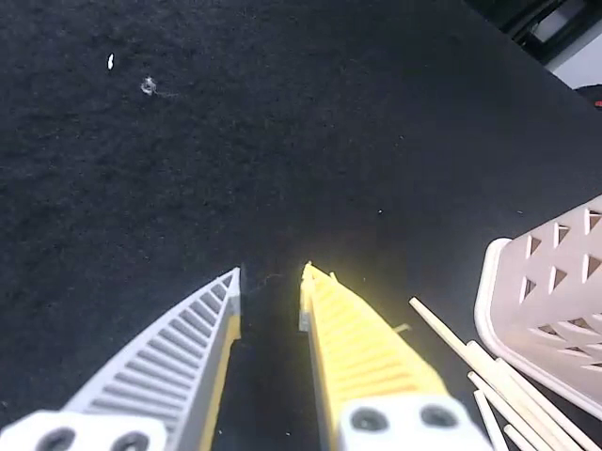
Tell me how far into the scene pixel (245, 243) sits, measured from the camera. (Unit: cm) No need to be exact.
The z-distance from the camera to pixel (245, 243) is 19 cm.

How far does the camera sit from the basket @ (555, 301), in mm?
Along the camera's viewing axis, the basket @ (555, 301) is 183 mm out.

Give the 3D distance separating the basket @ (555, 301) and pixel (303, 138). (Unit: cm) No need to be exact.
The segment joining the basket @ (555, 301) and pixel (303, 138) has a length of 14 cm.

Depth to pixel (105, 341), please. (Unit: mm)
Pixel (105, 341) appears at a camera distance of 154 mm.

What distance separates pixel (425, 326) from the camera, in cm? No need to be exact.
The depth of pixel (425, 326) is 21 cm.

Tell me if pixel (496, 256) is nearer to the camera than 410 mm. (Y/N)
Y

